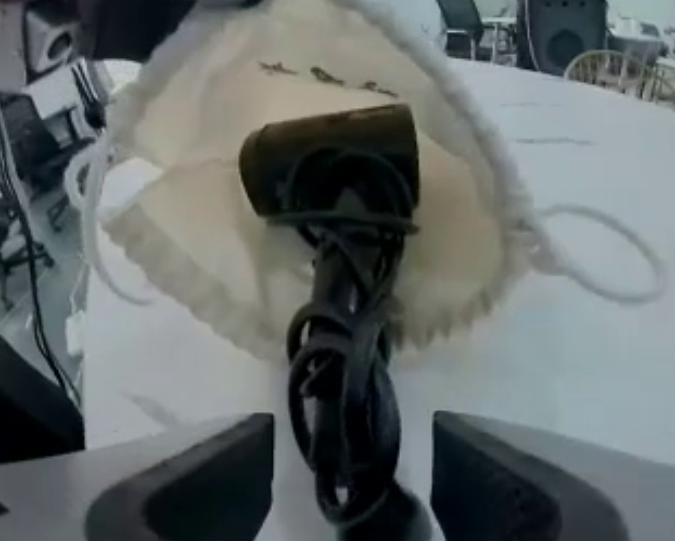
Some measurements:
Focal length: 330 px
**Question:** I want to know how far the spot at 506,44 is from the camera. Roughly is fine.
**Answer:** 219 centimetres.

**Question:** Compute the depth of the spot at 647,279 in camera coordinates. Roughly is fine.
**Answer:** 15 centimetres.

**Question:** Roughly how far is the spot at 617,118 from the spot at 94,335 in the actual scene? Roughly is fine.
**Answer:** 57 centimetres.

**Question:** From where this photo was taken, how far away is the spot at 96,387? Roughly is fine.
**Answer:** 16 centimetres.

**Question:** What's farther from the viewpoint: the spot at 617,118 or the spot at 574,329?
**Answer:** The spot at 617,118.

